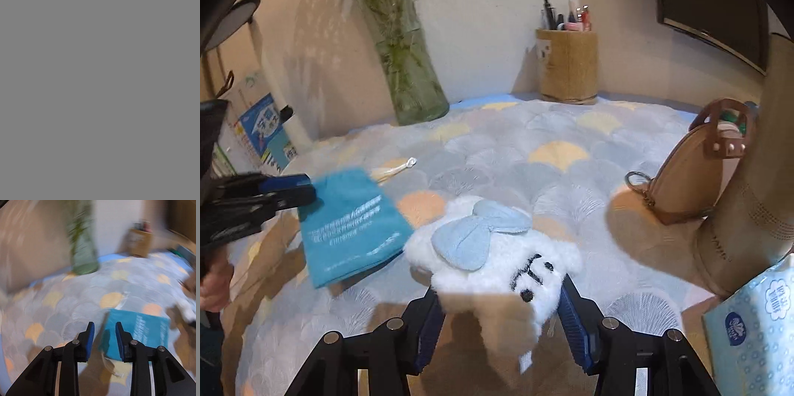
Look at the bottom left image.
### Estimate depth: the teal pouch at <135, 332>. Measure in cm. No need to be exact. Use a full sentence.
The teal pouch at <135, 332> lies at roughly 14 cm from the camera.

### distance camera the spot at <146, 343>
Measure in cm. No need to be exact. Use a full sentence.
Relative to the camera, the spot at <146, 343> sits at a depth of 13 cm.

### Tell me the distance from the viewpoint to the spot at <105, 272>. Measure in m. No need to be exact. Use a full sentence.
The camera sees the spot at <105, 272> at a depth of 0.26 m.

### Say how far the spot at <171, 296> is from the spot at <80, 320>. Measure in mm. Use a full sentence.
The spot at <171, 296> and the spot at <80, 320> are 243 mm apart.

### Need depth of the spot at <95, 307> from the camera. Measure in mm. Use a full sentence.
From the lens, the spot at <95, 307> is about 193 mm away.

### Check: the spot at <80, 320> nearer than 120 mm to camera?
No.

